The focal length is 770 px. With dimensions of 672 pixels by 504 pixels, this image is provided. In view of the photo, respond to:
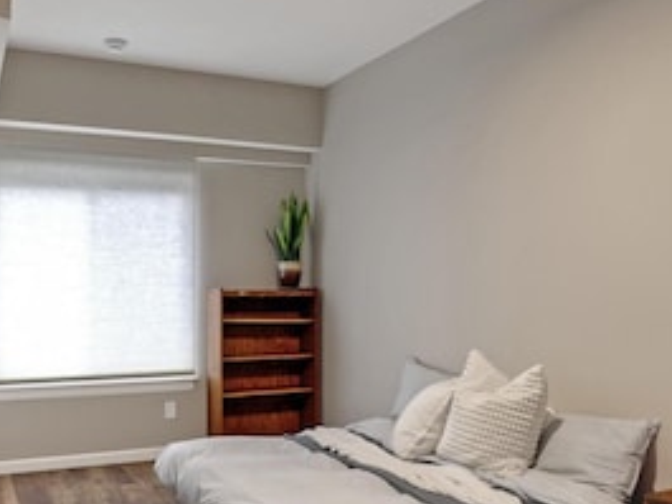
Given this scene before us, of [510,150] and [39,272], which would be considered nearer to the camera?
[510,150]

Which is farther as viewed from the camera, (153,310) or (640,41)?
(153,310)

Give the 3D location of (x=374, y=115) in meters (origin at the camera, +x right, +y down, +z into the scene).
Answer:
(0.25, -0.89, 5.07)

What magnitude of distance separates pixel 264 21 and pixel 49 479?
10.5 ft

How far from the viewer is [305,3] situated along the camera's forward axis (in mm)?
4074

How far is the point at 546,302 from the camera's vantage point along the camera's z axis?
11.9 ft

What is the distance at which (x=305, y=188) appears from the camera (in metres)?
6.04

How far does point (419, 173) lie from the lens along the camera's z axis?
4.58m

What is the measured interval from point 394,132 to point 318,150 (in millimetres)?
1073

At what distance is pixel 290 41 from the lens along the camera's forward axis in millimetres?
4704

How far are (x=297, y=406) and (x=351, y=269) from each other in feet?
3.76

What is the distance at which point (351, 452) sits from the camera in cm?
365

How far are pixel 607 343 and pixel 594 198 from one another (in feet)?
2.06

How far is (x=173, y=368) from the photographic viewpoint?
5643 mm

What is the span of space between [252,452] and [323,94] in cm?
297

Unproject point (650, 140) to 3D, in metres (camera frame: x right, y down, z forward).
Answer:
(1.26, -0.44, 3.13)

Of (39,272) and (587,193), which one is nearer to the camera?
(587,193)

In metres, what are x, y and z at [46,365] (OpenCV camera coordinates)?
(-1.99, 0.79, 5.26)

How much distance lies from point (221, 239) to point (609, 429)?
11.2ft

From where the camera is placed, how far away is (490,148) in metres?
4.00

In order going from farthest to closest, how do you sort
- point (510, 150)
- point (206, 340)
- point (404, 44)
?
point (206, 340) → point (404, 44) → point (510, 150)

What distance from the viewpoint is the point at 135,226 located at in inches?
218

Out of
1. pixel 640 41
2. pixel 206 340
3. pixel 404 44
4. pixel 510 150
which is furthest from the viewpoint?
pixel 206 340
